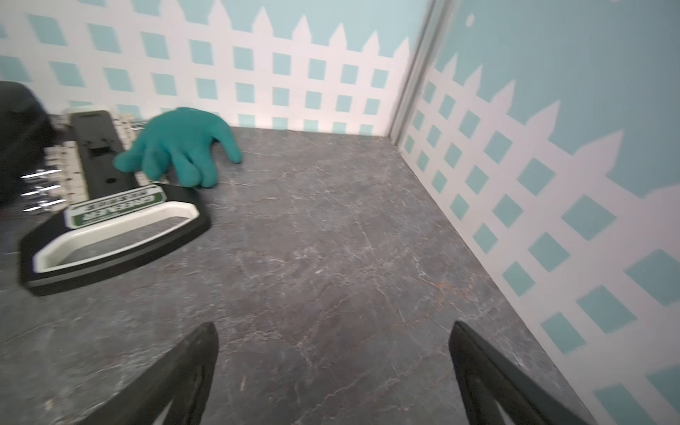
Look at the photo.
> Which is the far one, the black tool holder seen at (111, 235) or the green glove seen at (183, 147)?
green glove
> What is the depth value of the spot at (319, 152)? Give it in cm.
40.1
> Where along the depth axis is the spot at (395, 72), counting from the camera? Give it in cm.
45.7
> Pick the nearer of the spot at (100, 73) and the spot at (276, 281).
spot at (276, 281)
